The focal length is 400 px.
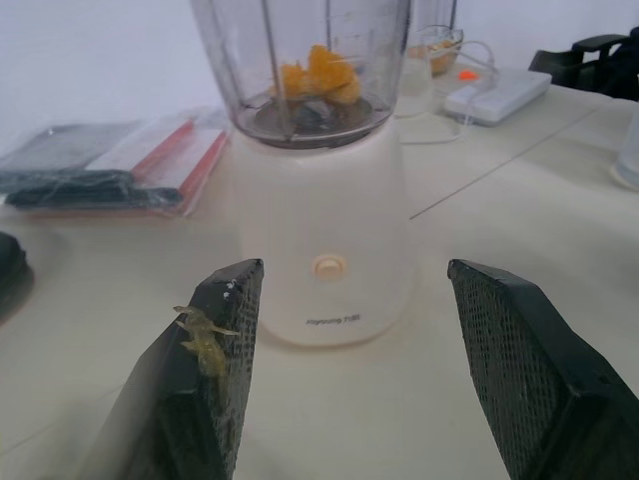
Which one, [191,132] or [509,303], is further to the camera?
[191,132]

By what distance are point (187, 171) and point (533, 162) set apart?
41.7 centimetres

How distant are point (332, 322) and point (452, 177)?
0.877 ft

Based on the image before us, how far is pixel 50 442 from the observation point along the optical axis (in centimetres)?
25.7

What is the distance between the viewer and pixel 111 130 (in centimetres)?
53.9

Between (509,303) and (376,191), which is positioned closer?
(509,303)

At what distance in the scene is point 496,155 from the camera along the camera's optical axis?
49.1cm

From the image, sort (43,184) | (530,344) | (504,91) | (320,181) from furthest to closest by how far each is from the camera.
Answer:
(504,91), (43,184), (320,181), (530,344)

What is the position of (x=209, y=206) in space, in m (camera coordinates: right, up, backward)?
(-0.128, 0.041, -0.472)

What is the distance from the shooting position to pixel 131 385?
0.060 m

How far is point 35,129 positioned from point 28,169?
0.245 metres

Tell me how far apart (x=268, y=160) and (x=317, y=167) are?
29mm

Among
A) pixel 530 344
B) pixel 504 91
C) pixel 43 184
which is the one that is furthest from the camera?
pixel 504 91

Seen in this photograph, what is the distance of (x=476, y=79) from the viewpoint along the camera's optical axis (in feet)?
2.234

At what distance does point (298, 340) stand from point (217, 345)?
0.235 metres

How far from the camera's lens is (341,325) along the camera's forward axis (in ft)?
0.932

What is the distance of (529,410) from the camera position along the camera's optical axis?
0.214 ft

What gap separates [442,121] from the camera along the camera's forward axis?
57.9 centimetres

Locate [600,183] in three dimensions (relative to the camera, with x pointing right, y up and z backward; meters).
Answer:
(0.315, 0.064, -0.428)

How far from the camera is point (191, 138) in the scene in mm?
531

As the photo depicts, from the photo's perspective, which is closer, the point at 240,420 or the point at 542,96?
the point at 240,420

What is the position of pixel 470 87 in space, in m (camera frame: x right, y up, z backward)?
(0.240, 0.240, -0.608)

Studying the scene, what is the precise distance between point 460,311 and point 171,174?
16.82 inches
